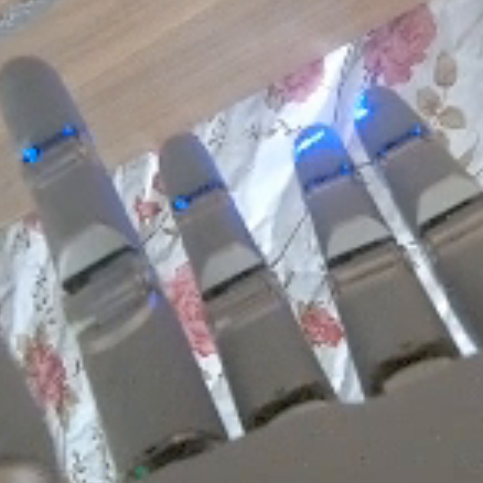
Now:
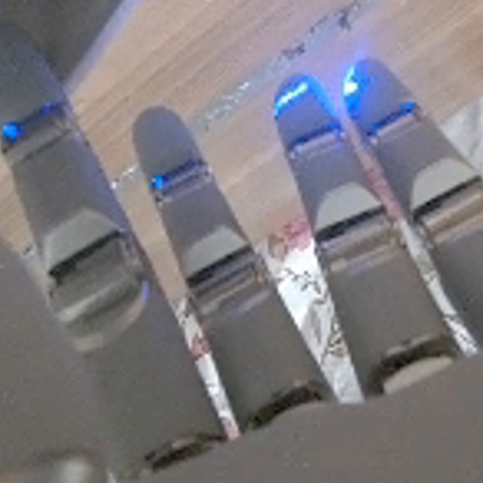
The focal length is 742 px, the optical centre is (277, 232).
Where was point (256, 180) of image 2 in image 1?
[245, 1]
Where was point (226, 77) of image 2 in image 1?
out of view
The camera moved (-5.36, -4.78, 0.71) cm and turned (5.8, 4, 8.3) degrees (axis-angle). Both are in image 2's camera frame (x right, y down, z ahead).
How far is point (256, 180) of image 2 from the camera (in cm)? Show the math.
Same point in image 1: (245, 1)
Lens distortion: small, but non-square pixels can throw off triangulation
Estimated depth ≈ 45.3 cm
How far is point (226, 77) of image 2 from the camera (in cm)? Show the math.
Same point in image 1: out of view, so can't triangulate
Estimated depth ≈ 30.9 cm
